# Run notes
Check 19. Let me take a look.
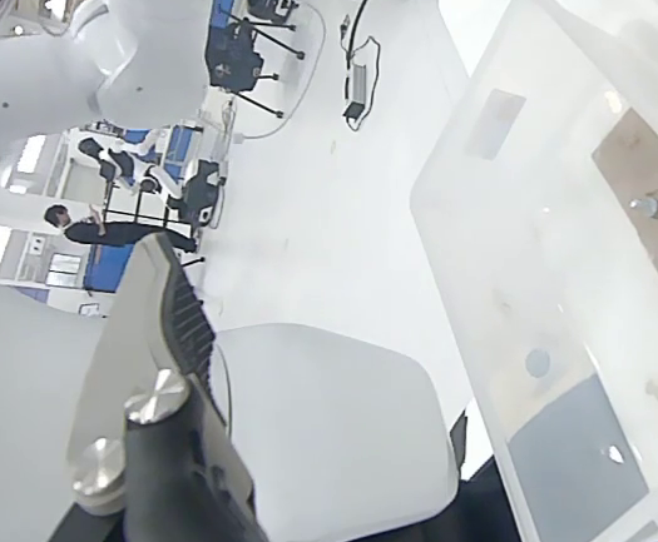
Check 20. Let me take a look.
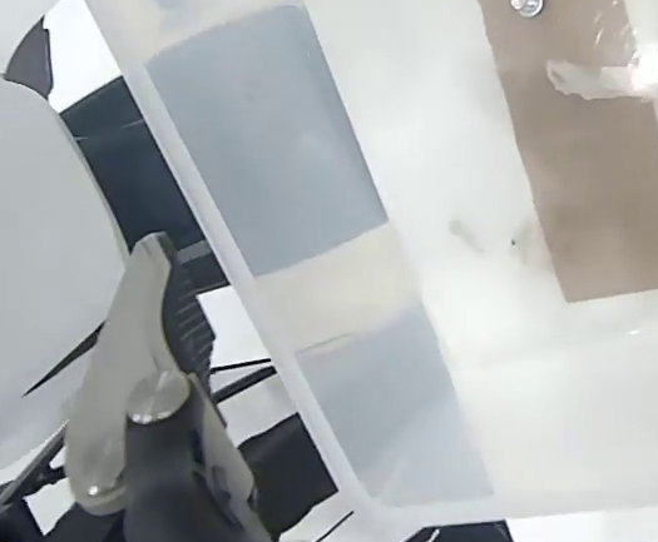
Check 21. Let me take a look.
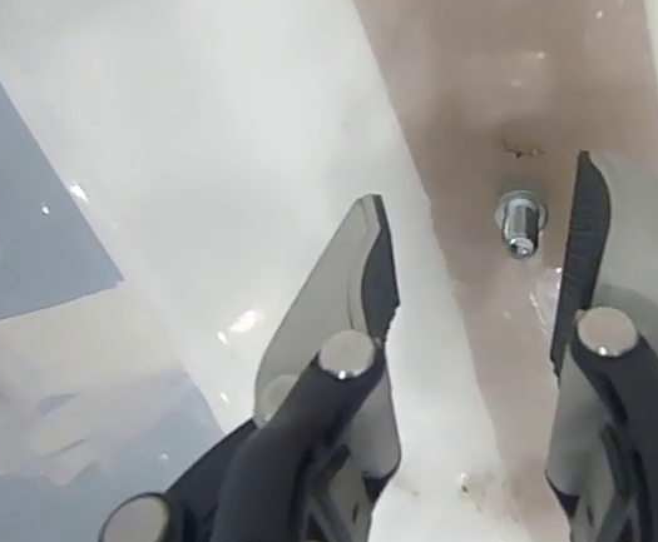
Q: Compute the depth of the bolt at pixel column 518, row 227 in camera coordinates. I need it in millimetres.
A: About 136 millimeters
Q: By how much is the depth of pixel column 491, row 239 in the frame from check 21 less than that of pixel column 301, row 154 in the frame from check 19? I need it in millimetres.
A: 3399 millimeters
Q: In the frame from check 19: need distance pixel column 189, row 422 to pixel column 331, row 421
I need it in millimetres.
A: About 400 millimeters
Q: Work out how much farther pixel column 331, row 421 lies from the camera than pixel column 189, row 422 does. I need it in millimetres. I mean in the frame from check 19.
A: About 388 millimeters
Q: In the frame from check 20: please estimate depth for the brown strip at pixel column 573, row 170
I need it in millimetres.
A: About 245 millimeters
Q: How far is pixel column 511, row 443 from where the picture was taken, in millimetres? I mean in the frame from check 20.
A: About 317 millimeters
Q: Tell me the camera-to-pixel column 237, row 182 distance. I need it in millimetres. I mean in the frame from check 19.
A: About 4777 millimeters
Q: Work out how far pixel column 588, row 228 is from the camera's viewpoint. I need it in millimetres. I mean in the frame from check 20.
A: About 251 millimeters
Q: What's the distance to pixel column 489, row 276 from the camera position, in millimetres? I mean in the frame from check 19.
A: About 437 millimeters
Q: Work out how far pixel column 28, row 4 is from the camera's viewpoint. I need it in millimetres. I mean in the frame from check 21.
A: About 148 millimeters
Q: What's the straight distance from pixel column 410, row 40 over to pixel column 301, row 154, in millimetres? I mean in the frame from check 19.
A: About 1205 millimeters
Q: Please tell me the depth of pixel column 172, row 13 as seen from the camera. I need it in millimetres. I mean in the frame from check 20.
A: About 234 millimeters
